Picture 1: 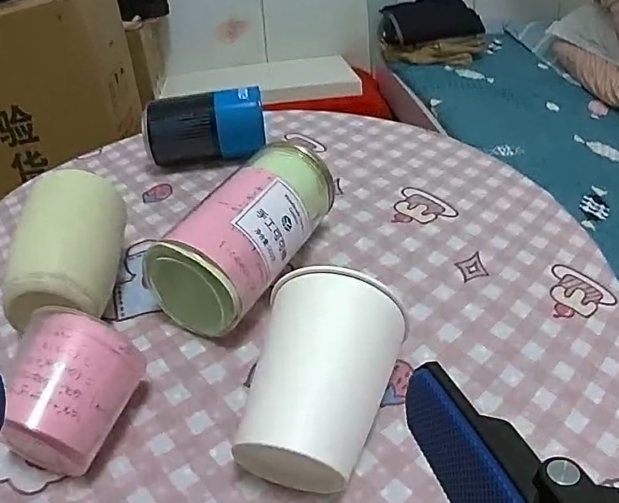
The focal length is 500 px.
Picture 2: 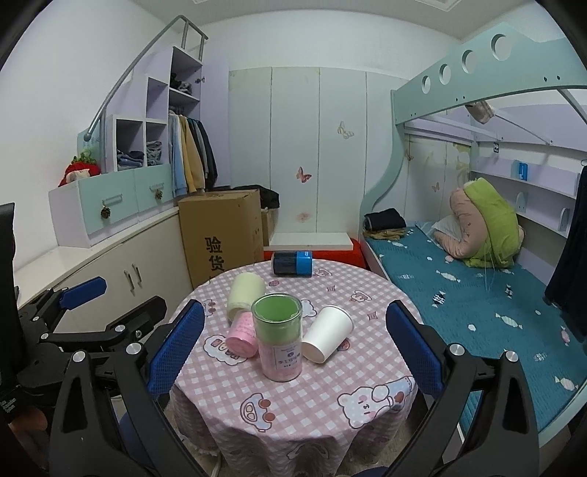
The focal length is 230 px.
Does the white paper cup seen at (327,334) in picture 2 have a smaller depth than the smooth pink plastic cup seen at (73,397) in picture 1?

no

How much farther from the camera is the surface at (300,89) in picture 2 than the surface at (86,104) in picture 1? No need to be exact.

59 cm

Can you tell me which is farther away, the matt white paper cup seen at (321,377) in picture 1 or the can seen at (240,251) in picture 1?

the can

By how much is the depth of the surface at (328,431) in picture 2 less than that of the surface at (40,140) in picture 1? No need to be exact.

80 cm

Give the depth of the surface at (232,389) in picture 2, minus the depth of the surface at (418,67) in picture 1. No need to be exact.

-116 cm

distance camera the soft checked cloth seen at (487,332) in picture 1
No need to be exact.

29 cm

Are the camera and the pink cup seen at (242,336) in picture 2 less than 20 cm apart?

no

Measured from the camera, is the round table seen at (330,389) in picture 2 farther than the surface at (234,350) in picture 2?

no

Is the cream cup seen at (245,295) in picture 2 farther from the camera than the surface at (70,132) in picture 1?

no

